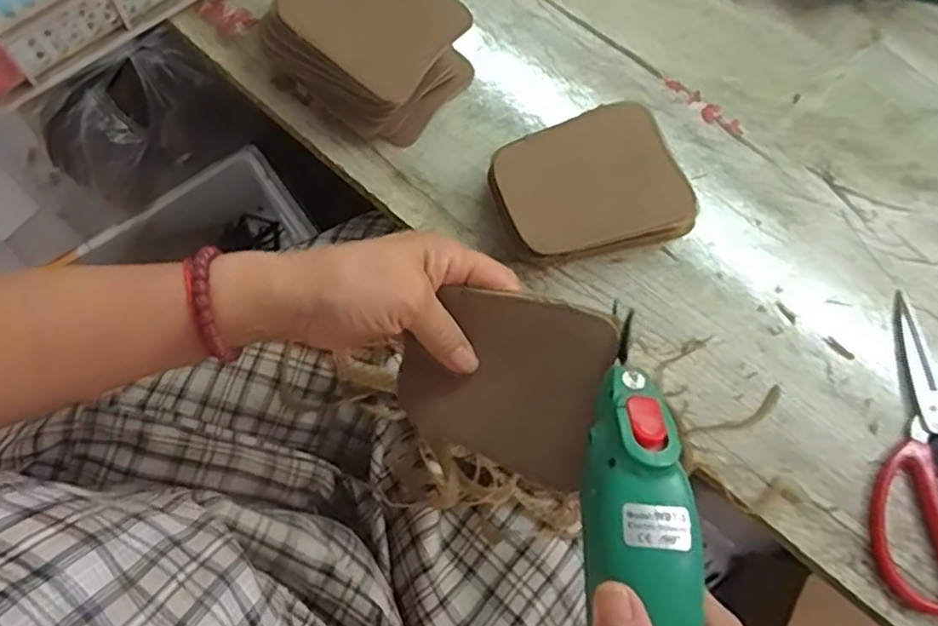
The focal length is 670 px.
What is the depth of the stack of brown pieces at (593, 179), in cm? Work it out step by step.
Opposite edges: (508, 224), (674, 158)
Real size ≈ 12.0 cm
Size in pixels = √((674 - 508)² + (224 - 158)²) = 179 px
Depth = focal length · real size / size in pixels = 670 · 12.0 / 179 = 44.9 cm
